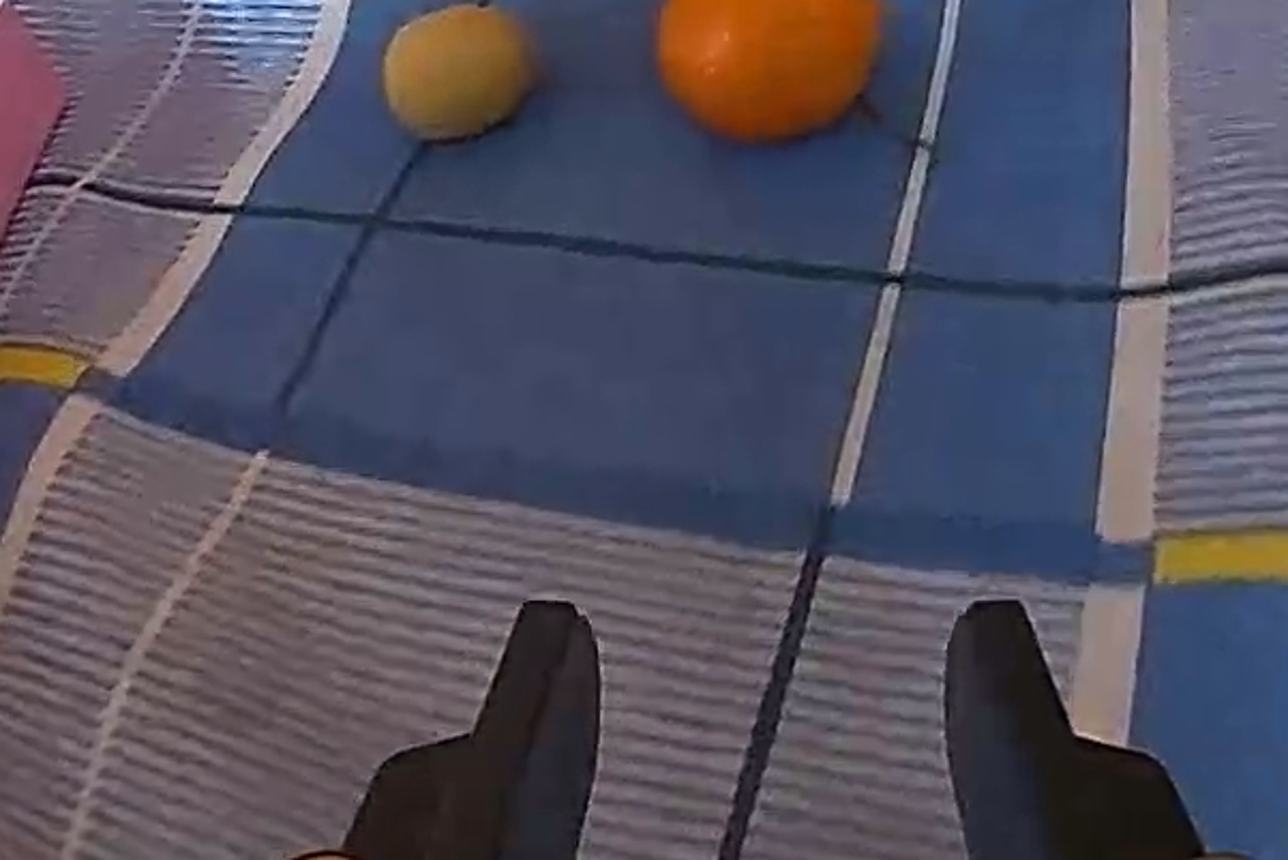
1. what depth is the orange at column 768, row 41 at
[cm]
~22.2 cm
2. How much is the width of the small yellow-brown fruit at column 457, row 71 (cm)?
~2.9 cm
3. Give me the direct distance from the small yellow-brown fruit at column 457, row 71 to the orange at column 768, row 41. [cm]
~6.0 cm
